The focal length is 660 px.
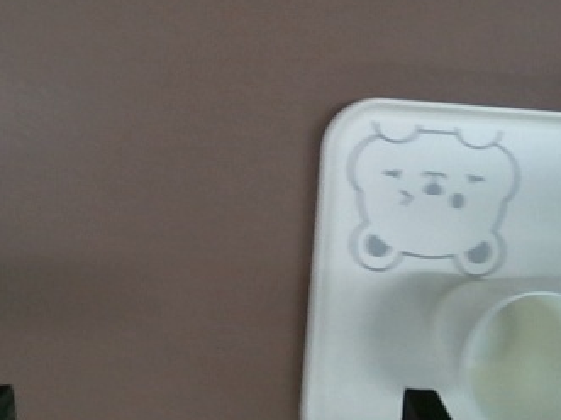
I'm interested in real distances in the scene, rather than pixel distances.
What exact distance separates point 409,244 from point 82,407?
0.223m

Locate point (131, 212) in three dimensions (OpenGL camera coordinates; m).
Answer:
(-0.090, -0.001, -0.394)

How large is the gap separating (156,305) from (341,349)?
0.379 ft

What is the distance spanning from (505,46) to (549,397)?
0.208m

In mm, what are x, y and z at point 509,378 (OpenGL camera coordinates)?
(138, -101, -408)

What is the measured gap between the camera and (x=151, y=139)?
391 millimetres

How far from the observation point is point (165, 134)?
391 millimetres

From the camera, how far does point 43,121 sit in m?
0.386

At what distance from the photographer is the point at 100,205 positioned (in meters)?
0.392

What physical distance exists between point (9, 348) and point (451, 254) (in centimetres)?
27.5

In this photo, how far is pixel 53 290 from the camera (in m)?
0.395

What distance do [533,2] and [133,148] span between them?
257 millimetres

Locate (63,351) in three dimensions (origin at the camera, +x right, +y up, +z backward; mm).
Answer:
(-133, -86, -399)

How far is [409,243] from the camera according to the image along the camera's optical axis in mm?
404

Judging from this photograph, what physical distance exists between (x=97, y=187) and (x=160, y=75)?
77 millimetres

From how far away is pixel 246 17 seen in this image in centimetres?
38.8

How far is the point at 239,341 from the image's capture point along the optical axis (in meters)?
0.405

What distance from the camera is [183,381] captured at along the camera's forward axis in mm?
405
